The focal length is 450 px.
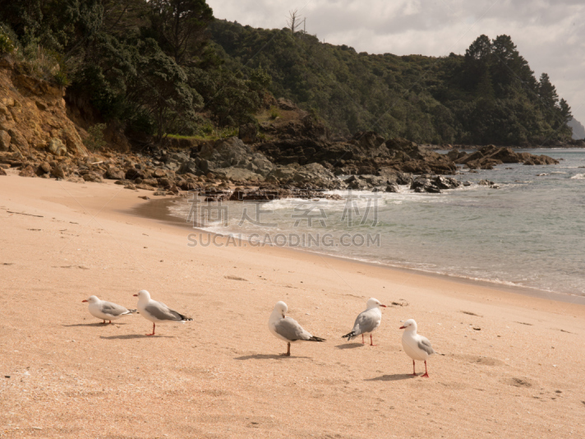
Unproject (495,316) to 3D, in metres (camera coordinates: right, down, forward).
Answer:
(2.81, 1.35, 6.34)

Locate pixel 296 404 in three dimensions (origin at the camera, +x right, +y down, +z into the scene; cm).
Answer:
(2, 127, 311)

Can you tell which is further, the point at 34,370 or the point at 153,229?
the point at 153,229

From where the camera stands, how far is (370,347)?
4.58 metres

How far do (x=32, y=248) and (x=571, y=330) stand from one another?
7.49m

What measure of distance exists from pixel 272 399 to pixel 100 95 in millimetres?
31496

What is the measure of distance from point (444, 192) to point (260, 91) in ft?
101

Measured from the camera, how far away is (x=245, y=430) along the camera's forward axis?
8.76 ft

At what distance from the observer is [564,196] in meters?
26.1

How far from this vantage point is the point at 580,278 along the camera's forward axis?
959 cm

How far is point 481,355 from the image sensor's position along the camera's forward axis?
4.55 metres

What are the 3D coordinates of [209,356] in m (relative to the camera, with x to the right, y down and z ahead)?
(-0.70, 1.14, 3.76)

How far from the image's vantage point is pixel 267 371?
143 inches

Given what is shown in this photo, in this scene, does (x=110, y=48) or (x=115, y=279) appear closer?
(x=115, y=279)

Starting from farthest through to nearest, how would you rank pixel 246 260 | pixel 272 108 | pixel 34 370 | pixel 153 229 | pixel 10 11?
1. pixel 272 108
2. pixel 10 11
3. pixel 153 229
4. pixel 246 260
5. pixel 34 370

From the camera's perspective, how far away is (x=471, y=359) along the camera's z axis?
443 cm

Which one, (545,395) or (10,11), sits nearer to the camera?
(545,395)

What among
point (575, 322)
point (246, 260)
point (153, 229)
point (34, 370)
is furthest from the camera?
point (153, 229)

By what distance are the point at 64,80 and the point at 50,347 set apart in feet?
81.7

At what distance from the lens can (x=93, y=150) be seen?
2630 cm

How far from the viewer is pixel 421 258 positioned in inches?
444

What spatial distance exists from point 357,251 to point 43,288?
8175mm

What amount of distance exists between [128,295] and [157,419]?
276 centimetres
